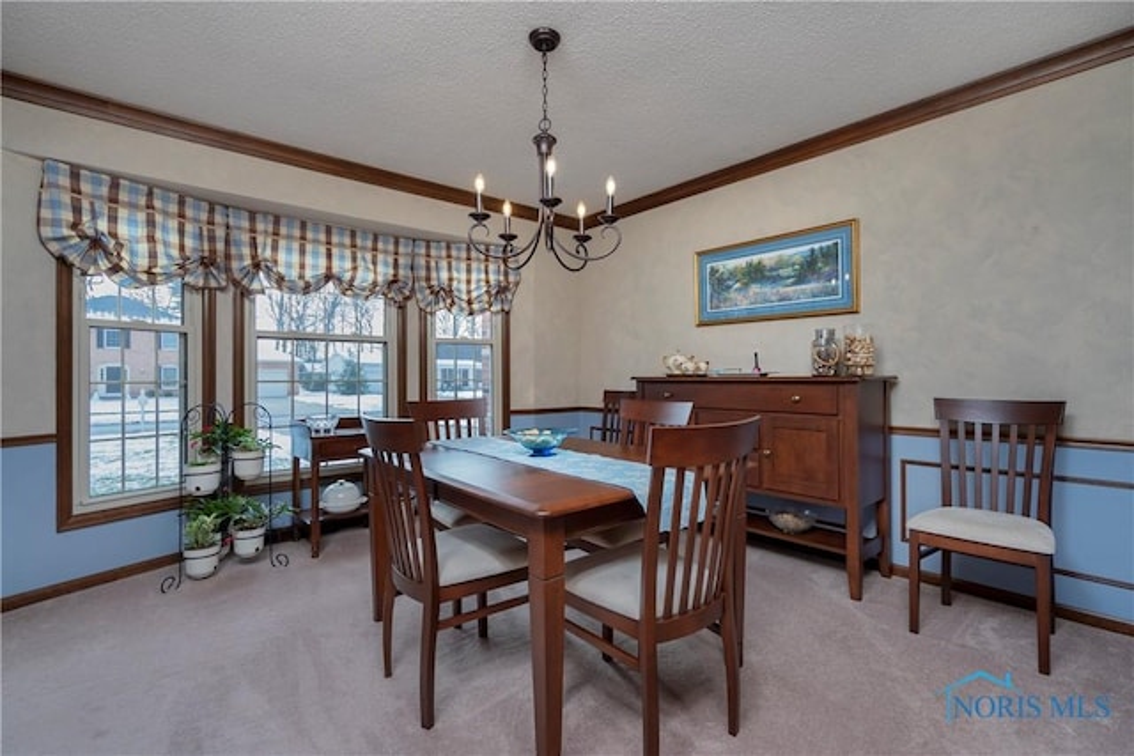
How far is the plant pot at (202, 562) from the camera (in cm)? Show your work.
Edges: (182, 561), (219, 561)
True size ≈ 19.9 cm
Apparent size = 219 − 182 = 37 px
Focal length ≈ 530 px
Depth = focal length × true size ÷ apparent size = 530 × 19.9 ÷ 37 = 285.1 cm
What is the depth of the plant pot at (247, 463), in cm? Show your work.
Edges: (232, 465), (264, 465)
True size ≈ 18.3 cm
Apparent size = 264 − 232 = 32 px
Depth = focal length × true size ÷ apparent size = 530 × 18.3 ÷ 32 = 303.1 cm
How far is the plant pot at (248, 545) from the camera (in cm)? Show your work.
Edges: (232, 543), (264, 543)
True size ≈ 18.6 cm
Apparent size = 264 − 232 = 32 px
Depth = focal length × true size ÷ apparent size = 530 × 18.6 ÷ 32 = 308.1 cm
